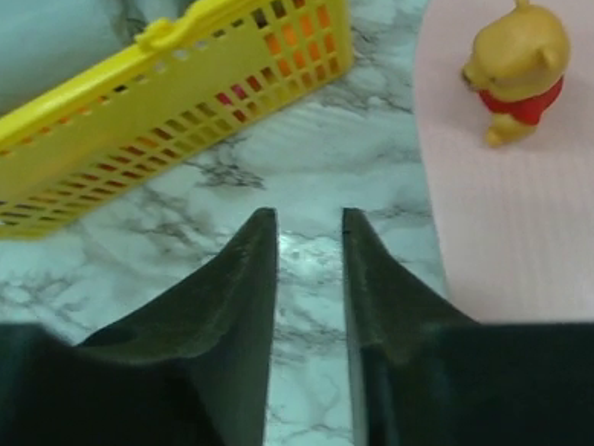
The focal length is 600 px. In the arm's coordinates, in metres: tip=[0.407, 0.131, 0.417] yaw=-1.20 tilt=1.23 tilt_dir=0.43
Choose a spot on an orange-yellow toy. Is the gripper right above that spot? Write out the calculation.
Orange-yellow toy: pixel (515, 69)
Going straight down, the gripper lands at: (342, 252)
Gap right in the picture ~ 0.053 m
Gap up in the picture ~ 0.035 m
Picture right, in the arm's axes = (cos(yaw), sin(yaw)) = (cos(-1.20), sin(-1.20)) = (0.362, -0.932)
Picture up, in the arm's axes = (-sin(yaw), cos(yaw)) = (0.932, 0.362)
Move = gap right * picture right + gap up * picture up = 0.053 * (0.362, -0.932) + 0.035 * (0.932, 0.362) = (0.052, -0.037) m
New position = tip + move = (0.407, 0.131) + (0.052, -0.037) = (0.459, 0.094) m
Distance to move = sqrt(0.052**2 + (-0.037)**2) = 0.064 m
Lined up (within 0.02 m)? 0.064 >= 0.02, so no
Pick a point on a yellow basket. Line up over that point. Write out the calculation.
Yellow basket: pixel (263, 40)
Going straight down, the gripper lands at: (342, 252)
Gap right in the picture ~ -0.093 m
Gap up in the picture ~ 0.198 m
Picture right, in the arm's axes = (cos(yaw), sin(yaw)) = (cos(-1.20), sin(-1.20)) = (0.362, -0.932)
Picture up, in the arm's axes = (-sin(yaw), cos(yaw)) = (0.932, 0.362)
Move = gap right * picture right + gap up * picture up = -0.093 * (0.362, -0.932) + 0.198 * (0.932, 0.362) = (0.151, 0.158) m
New position = tip + move = (0.407, 0.131) + (0.151, 0.158) = (0.558, 0.289) m
Distance to move = sqrt(0.151**2 + 0.158**2) = 0.219 m
Already lined up (within 0.02 m)? 0.219 >= 0.02, so no
